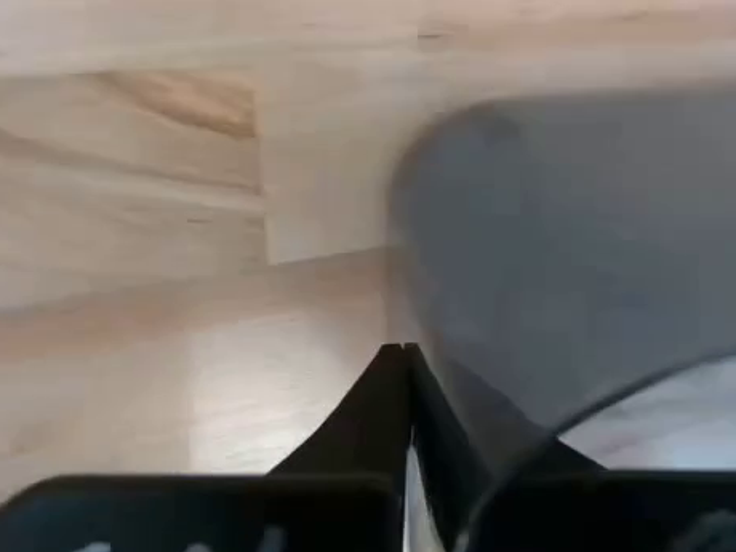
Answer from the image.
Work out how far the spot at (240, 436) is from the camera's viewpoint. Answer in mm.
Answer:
about 160 millimeters
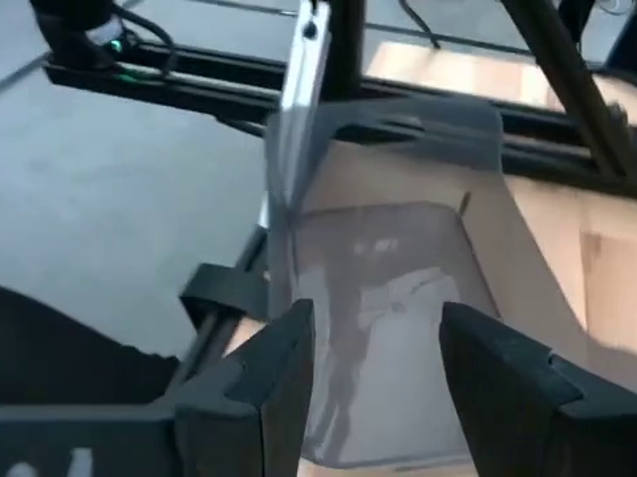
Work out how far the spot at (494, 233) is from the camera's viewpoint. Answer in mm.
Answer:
about 287 millimeters
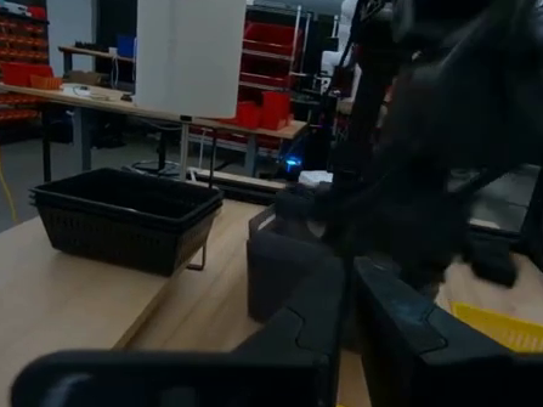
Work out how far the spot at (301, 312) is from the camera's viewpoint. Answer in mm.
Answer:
about 72 millimeters
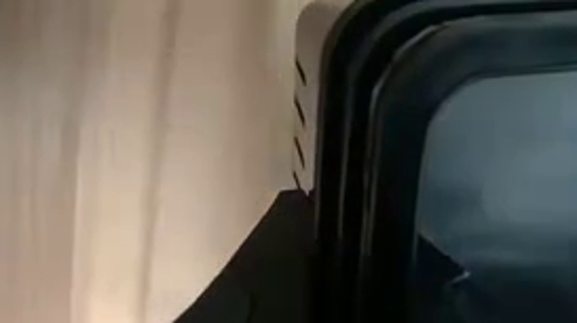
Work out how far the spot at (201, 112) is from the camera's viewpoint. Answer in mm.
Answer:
about 215 millimeters
